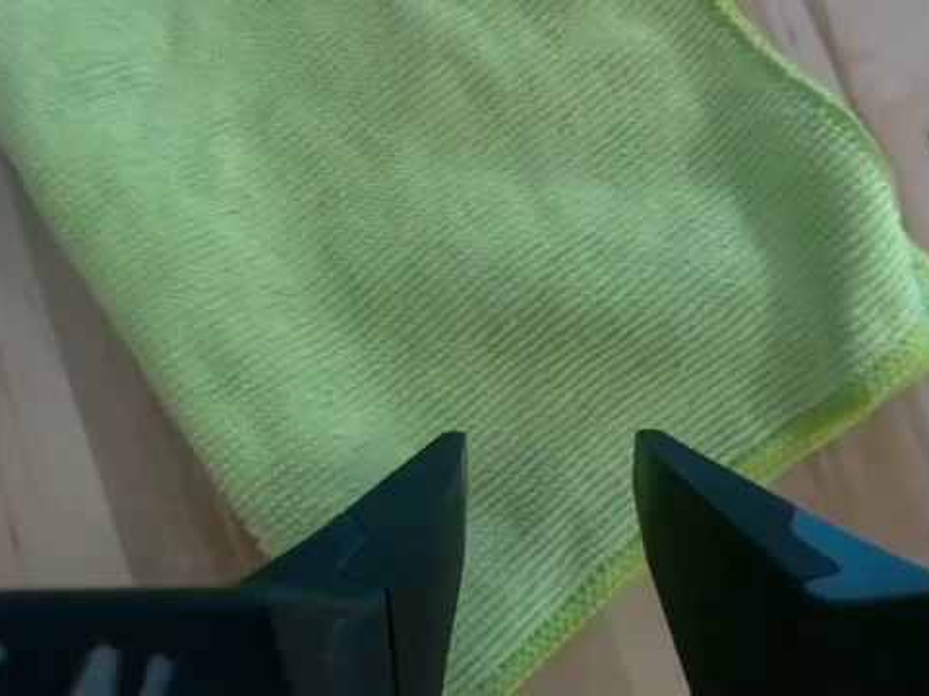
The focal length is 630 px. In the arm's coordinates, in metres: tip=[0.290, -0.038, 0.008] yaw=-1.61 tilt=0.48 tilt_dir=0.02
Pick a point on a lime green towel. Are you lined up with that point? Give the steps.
Lime green towel: pixel (502, 219)
Spot straight below the gripper: (549, 453)
Error right in the picture ~ -0.010 m
Error up in the picture ~ 0.048 m
Picture right, in the arm's axes = (cos(yaw), sin(yaw)) = (cos(-1.61), sin(-1.61)) = (-0.039, -0.999)
Picture up, in the arm's axes = (-sin(yaw), cos(yaw)) = (0.999, -0.039)
Move = error right * picture right + error up * picture up = -0.010 * (-0.039, -0.999) + 0.048 * (0.999, -0.039) = (0.048, 0.008) m
Target = tip + move = (0.290, -0.038) + (0.048, 0.008) = (0.338, -0.030) m
Length of the move = sqrt(0.048**2 + 0.008**2) = 0.049 m
Lined up (within 0.02 m)? 0.049 >= 0.02, so no
